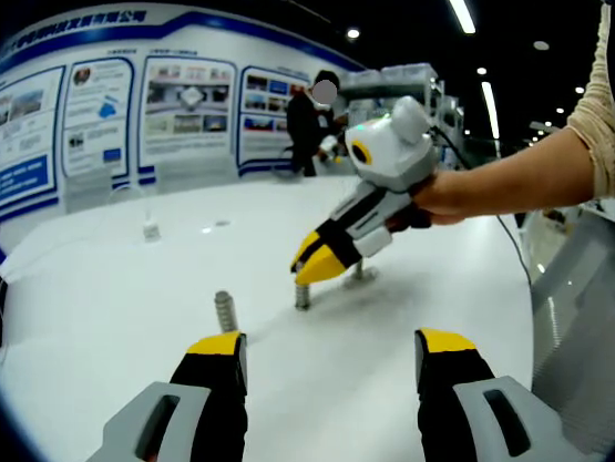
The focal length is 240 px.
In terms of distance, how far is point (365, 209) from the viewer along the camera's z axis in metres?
0.240

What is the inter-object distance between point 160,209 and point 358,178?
1.194 metres

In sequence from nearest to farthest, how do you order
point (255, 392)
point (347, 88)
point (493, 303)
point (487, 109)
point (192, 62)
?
point (255, 392) → point (493, 303) → point (192, 62) → point (347, 88) → point (487, 109)

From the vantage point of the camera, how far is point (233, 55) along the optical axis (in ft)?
5.885

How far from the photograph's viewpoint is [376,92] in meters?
2.599

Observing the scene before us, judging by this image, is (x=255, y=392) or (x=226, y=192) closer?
(x=255, y=392)

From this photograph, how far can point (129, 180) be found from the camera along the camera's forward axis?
154.6cm

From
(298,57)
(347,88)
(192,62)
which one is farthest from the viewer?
(347,88)

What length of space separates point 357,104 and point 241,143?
1.795 m

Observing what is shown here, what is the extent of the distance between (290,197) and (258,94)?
1.926 meters

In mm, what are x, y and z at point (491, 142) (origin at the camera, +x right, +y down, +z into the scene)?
(3642, -1766, 3390)

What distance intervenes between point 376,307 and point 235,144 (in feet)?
7.493

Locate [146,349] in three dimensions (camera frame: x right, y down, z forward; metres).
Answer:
(-0.154, 0.112, 0.164)

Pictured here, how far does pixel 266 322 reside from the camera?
0.738 feet

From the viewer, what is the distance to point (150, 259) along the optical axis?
331 mm

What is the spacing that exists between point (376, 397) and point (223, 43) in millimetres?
2642

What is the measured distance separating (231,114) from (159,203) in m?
1.675

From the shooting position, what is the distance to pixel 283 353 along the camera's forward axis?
186mm

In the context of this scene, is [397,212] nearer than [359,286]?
Yes

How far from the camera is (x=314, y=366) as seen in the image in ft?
0.568

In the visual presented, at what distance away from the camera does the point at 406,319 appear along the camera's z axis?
225 mm

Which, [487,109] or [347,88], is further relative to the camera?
[487,109]

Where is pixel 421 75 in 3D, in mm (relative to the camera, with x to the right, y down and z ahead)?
(1187, -1659, 1892)
